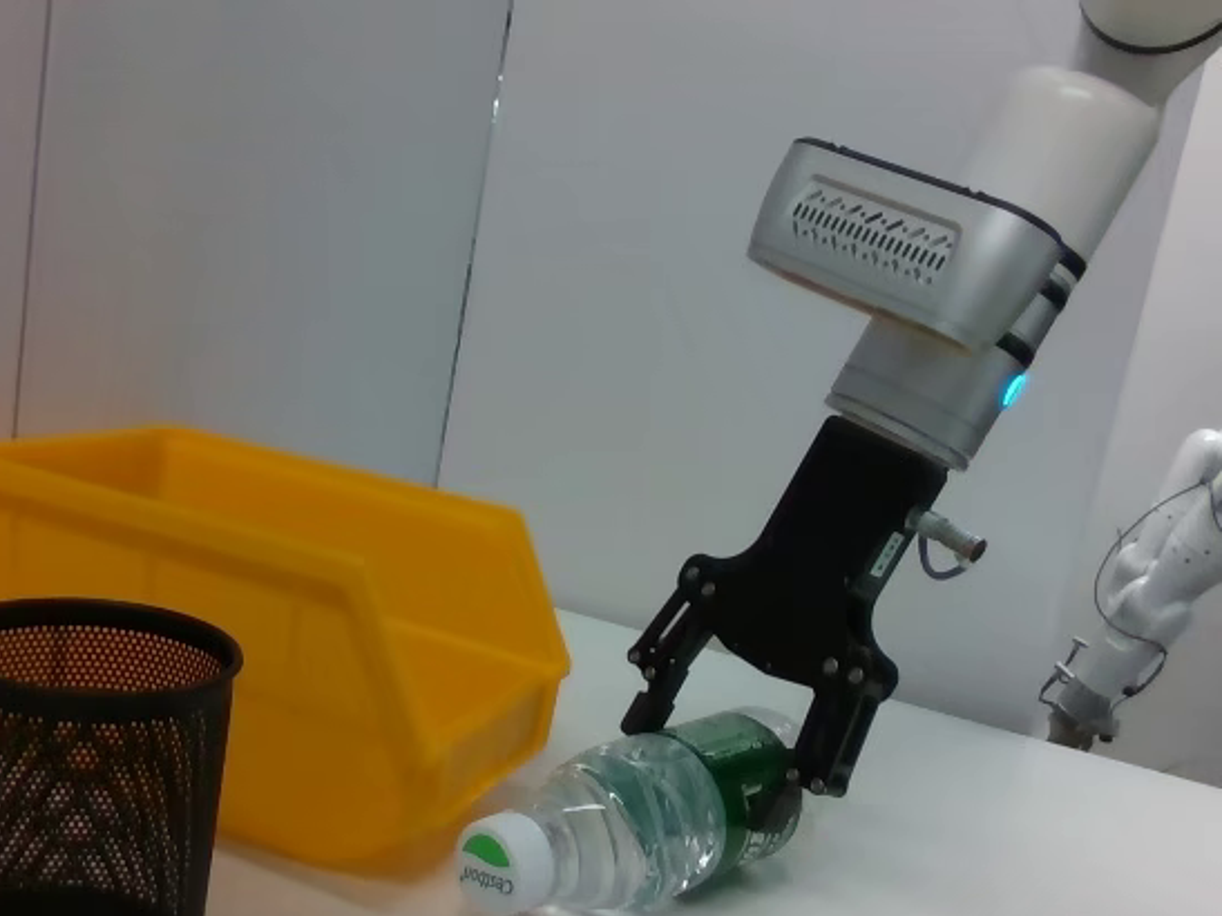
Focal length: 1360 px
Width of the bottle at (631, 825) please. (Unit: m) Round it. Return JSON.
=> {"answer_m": 0.06}
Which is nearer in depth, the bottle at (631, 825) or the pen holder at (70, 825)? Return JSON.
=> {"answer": "pen holder"}
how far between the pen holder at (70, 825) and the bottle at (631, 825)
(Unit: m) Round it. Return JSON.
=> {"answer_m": 0.19}
